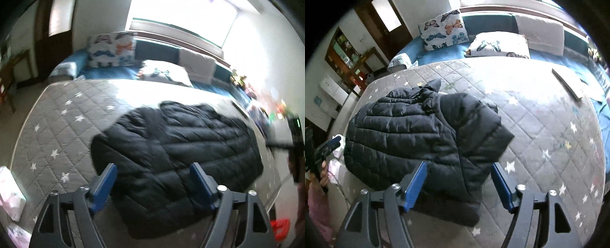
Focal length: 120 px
I'm trying to tell which is farther from the camera, pixel (x=470, y=190) or the jacket near (x=419, y=129).
(1) pixel (x=470, y=190)
(2) the jacket near (x=419, y=129)
2

I'm trying to tell which is farther from the camera, pixel (x=464, y=163) or pixel (x=371, y=138).
(1) pixel (x=464, y=163)
(2) pixel (x=371, y=138)
2

I'm trying to tell which is farther from the camera, pixel (x=419, y=104) or pixel (x=406, y=166).
(1) pixel (x=406, y=166)
(2) pixel (x=419, y=104)
2

Estimate, in the real 3D scene, the distance from the jacket near (x=419, y=129) to pixel (x=470, y=190).
(1) 20cm
(2) 12cm
2

Is pixel (x=465, y=128) less than 40cm out from the lens?
(1) No
(2) Yes
2

How far is pixel (x=401, y=143) from where the picture was taken?
(1) 18cm
(2) 13cm
1

How much distance lies between pixel (x=465, y=128) and pixel (x=371, y=138), point to point?
(1) 20cm
(2) 12cm
(3) 35cm
(4) 7cm
1

How far does pixel (x=419, y=104) sit from pixel (x=401, y=143)?
(1) 9cm
(2) 20cm
1

